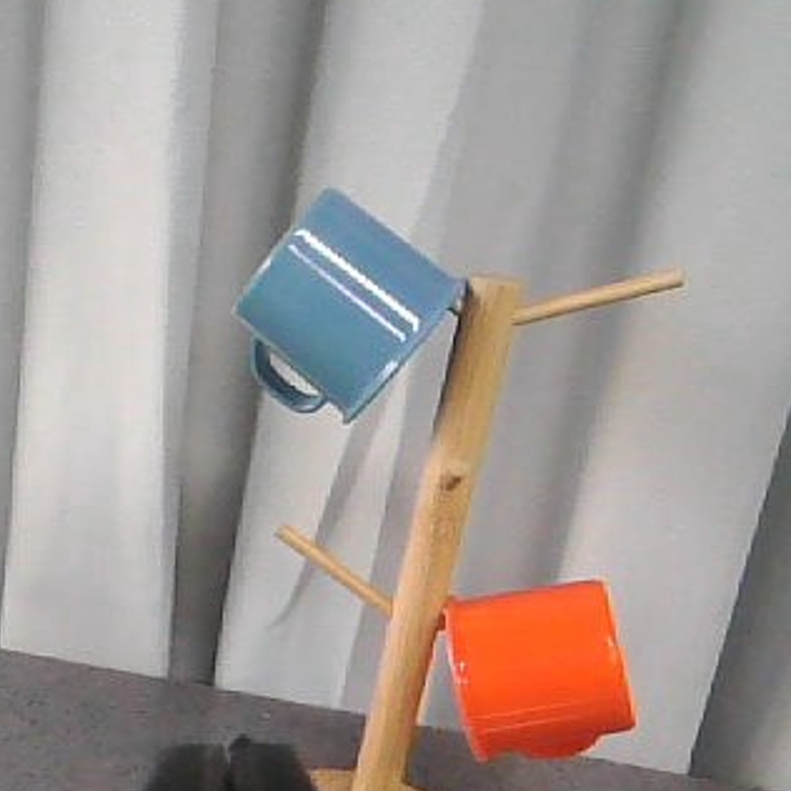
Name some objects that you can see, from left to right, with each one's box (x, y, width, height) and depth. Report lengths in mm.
- blue mug: [235, 188, 231, 235], 471 mm
- red mug: [443, 581, 193, 180], 512 mm

